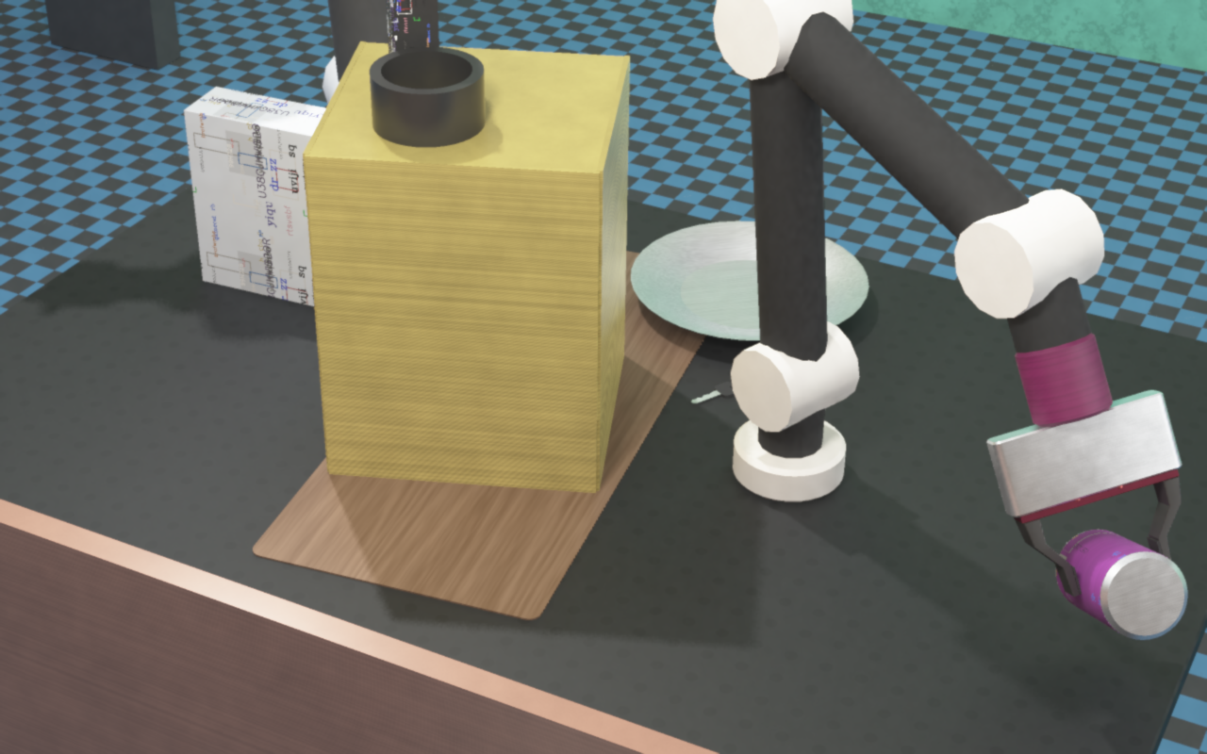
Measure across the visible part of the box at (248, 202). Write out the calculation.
Physical span ~ 20.5 cm
Edge pixels: (244, 289), (255, 94)
Span in pixels = sqrt((255 - 244)**2 + (289 - 94)**2) = 195 px
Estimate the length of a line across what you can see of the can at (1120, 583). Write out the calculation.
Physical span ~ 6.4 cm
Edge pixels: (1102, 621), (1140, 544)
Span in pixels = sqrt((1140 - 1102)**2 + (621 - 544)**2) = 86 px
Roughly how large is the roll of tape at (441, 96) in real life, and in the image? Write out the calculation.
Physical span ~ 9.3 cm
Edge pixels: (371, 98), (484, 95)
Span in pixels = sqrt((484 - 371)**2 + (98 - 95)**2) = 113 px
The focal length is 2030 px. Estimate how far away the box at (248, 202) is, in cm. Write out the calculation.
Depth = focal length * physical span / span in pixels = 2030 * 20.5 / 195 = 213.4 cm
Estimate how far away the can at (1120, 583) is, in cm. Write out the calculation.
Depth = focal length * physical span / span in pixels = 2030 * 6.4 / 86 = 151.1 cm
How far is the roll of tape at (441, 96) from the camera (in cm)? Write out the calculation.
Depth = focal length * physical span / span in pixels = 2030 * 9.3 / 113 = 167.1 cm
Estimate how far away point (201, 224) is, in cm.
207.5
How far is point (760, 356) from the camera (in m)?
1.74
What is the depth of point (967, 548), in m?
1.75
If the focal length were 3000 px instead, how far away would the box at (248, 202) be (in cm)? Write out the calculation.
Depth = focal length * physical span / span in pixels = 3000 * 20.5 / 195 = 315.4 cm
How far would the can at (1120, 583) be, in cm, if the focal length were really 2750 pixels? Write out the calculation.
Depth = focal length * physical span / span in pixels = 2750 * 6.4 / 86 = 204.7 cm
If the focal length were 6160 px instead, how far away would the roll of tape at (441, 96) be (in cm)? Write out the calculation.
Depth = focal length * physical span / span in pixels = 6160 * 9.3 / 113 = 507.0 cm
